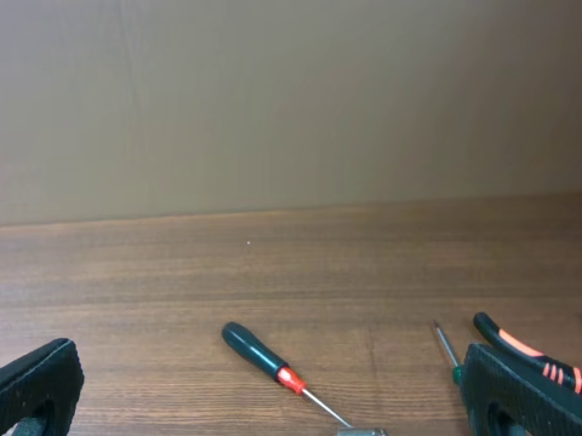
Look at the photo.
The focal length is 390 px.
Q1. In this picture, how far from the camera is the point at (x=197, y=309) (mm)? Say it as you would aloud.
A1. Four hundred sixteen millimetres.

Q2. Quick one: depth of the point at (x=461, y=228) (mm)? Say it as you would aloud.
A2. Five hundred fifty-two millimetres.

Q3. Range to the point at (x=393, y=139) (mm)? Say it as you would aloud.
A3. Five hundred ninety-six millimetres.

Q4. Camera distance of the point at (x=298, y=224) (mm)? Say it as you would aloud.
A4. Five hundred eighty-nine millimetres.

Q5. Who's closer to the camera, the point at (x=481, y=189) or the point at (x=365, y=273)?
A5. The point at (x=365, y=273).

